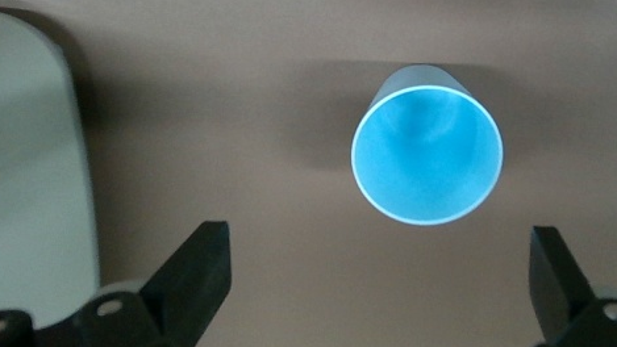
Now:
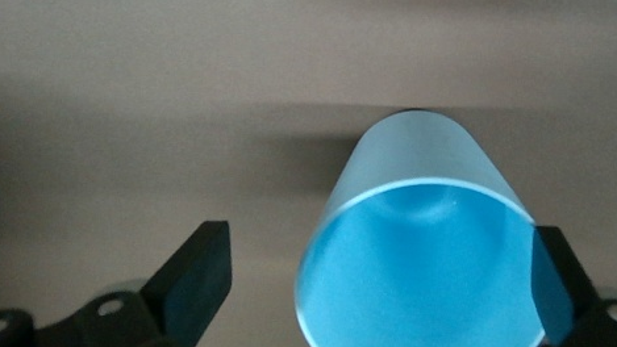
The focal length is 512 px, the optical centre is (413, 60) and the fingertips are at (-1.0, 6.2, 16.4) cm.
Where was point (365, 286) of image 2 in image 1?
[389, 171]
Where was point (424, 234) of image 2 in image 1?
[425, 148]
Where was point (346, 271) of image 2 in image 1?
[376, 158]
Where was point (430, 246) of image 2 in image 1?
[429, 154]
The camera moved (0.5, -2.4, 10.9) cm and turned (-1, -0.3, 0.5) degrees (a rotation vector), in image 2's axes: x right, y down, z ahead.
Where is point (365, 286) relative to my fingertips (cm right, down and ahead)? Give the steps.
Same point in image 1: (389, 171)
Lens distortion: small
With the camera's turn undone = (389, 171) rotated by (1, 0.3, -0.5) degrees = (393, 162)
Parallax in y = 162 − 286 = -124 px
Pixels from centre = 162 − 60 = 102 px
Depth = (focal length × move down − pixels from centre × move ahead) / parallax = (512 × (-2.4) − 102 × 10.9) / (-124) = (-1228.8 − 1111.8) / (-124) = -2340.6 / (-124) = 18.9 cm
Right of the camera = (x − centre x) × depth / focal length = (365 − 413) × 18.9 / 512 = -1.8 cm
Down from the camera = (y − centre y) × depth / focal length = (286 − 60) × 18.9 / 512 = 8.3 cm
From the fingertips = (right, down, depth) − fingertips = (-1.8, 8.3, 18.9) − (-1.0, 6.2, 16.4) = (-0.8, 2.1, 2.5) cm
Between the fingers? no
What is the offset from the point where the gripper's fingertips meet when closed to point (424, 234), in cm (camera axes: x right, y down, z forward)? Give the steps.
Same point in image 1: (425, 148)
Lens distortion: small
With the camera's turn undone = (425, 148) rotated by (1, 0.3, -0.5) degrees = (428, 139)
Parallax in y = 139 − 234 = -95 px
Pixels from centre = 139 − 60 = 79 px
Depth = (focal length × move down − pixels from centre × move ahead) / parallax = (512 × (-2.4) − 79 × 10.9) / (-95) = (-1228.8 − 861.1) / (-95) = -2089.9 / (-95) = 22.0 cm
Right of the camera = (x − centre x) × depth / focal length = (424 − 413) × 22.0 / 512 = 0.5 cm
Down from the camera = (y − centre y) × depth / focal length = (234 − 60) × 22.0 / 512 = 7.5 cm
From the fingertips = (right, down, depth) − fingertips = (0.5, 7.5, 22.0) − (-1.0, 6.2, 16.4) = (1.5, 1.3, 5.6) cm
Between the fingers? no
